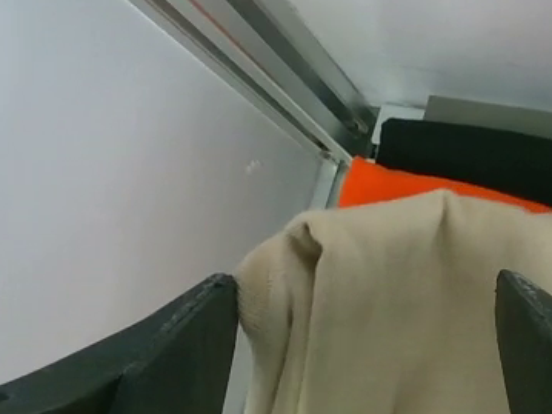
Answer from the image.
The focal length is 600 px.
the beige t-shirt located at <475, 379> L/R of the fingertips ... Right.
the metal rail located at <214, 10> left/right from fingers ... Left: 0.053 m.
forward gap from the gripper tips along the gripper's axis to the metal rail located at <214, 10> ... 0.106 m.
